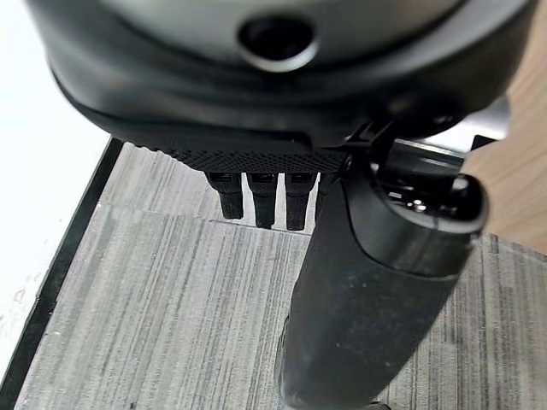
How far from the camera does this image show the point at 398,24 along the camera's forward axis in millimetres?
44

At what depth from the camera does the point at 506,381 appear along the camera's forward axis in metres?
0.528

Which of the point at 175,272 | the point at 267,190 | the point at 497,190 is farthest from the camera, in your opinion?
the point at 175,272

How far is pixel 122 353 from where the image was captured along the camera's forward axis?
1.970 feet

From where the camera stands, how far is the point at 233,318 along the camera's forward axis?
609mm

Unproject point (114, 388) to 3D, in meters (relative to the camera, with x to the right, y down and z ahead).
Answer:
(-0.384, 0.389, 0.577)

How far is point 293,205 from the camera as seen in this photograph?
5.92 inches

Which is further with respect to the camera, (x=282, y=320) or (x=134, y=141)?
(x=282, y=320)

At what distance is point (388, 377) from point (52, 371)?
0.836 metres

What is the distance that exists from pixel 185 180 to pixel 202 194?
7.2 centimetres

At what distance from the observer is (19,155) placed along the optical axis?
0.543 m

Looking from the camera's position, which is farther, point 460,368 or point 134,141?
point 460,368

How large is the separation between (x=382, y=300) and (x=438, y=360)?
2.100ft

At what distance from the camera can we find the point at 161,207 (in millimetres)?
718

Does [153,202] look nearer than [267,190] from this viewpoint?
No

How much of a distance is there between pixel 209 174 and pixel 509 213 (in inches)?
26.54

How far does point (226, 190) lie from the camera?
0.433 ft

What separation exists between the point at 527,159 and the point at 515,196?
111 millimetres

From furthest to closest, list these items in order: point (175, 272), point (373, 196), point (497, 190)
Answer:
point (175, 272) > point (497, 190) > point (373, 196)

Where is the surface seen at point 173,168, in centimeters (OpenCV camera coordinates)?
(-32.6, -13.3, 75.5)

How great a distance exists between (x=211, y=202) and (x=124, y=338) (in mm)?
383

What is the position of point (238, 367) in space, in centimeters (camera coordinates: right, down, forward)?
(-10.4, 34.0, 57.5)

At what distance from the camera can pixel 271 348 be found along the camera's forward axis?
584 millimetres
